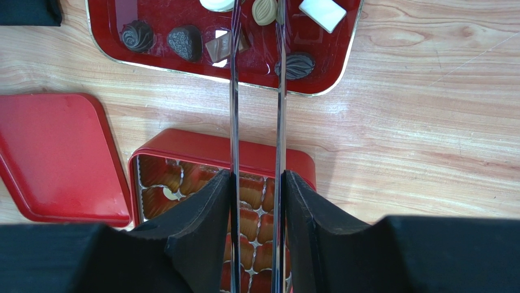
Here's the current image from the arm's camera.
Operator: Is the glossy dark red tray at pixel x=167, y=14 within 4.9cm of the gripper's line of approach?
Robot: no
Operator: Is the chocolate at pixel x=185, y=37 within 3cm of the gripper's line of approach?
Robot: no
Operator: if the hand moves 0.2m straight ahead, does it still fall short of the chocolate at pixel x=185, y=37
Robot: no
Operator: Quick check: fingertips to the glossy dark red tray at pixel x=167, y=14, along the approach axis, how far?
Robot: 6.7in in the pointing direction.
